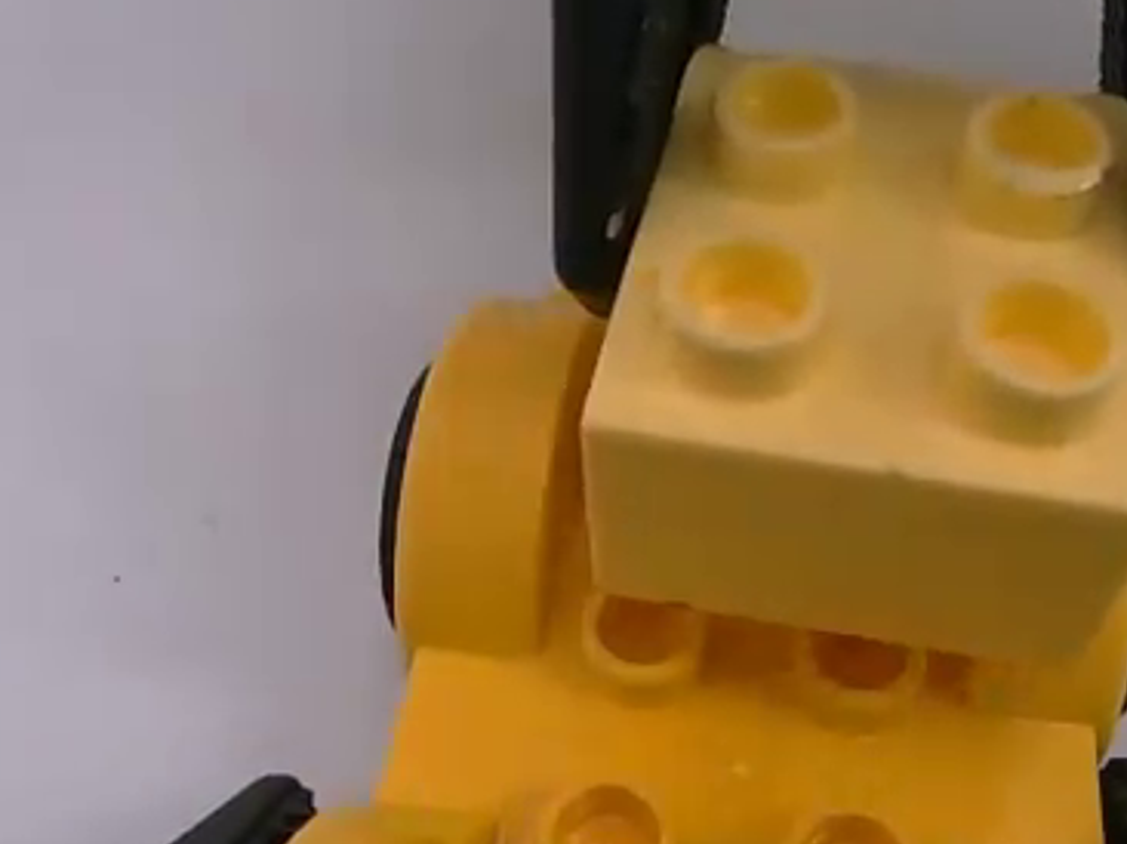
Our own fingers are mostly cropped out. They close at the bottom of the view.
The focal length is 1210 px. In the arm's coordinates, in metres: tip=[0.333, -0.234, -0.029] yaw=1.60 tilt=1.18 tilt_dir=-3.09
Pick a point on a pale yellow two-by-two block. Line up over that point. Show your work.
Pale yellow two-by-two block: pixel (882, 251)
Spot straight below the gripper: (697, 836)
Error right in the picture ≈ 0.015 m
Error up in the picture ≈ 0.020 m
Picture right, in the arm's axes = (cos(yaw), sin(yaw)) = (cos(1.60), sin(1.60)) = (-0.029, 1.000)
Picture up, in the arm's axes = (-sin(yaw), cos(yaw)) = (-1.000, -0.029)
Move = error right · picture right + error up · picture up = 0.015 · (-0.029, 1.000) + 0.020 · (-1.000, -0.029) = (-0.020, 0.014) m
Goal = tip + move = (0.333, -0.234) + (-0.020, 0.014) = (0.313, -0.220) m
Length of the move = √((-0.020)² + 0.014²) = 0.024 m
Lined up before the move (within 0.02 m)? 0.024 ≥ 0.02, so no
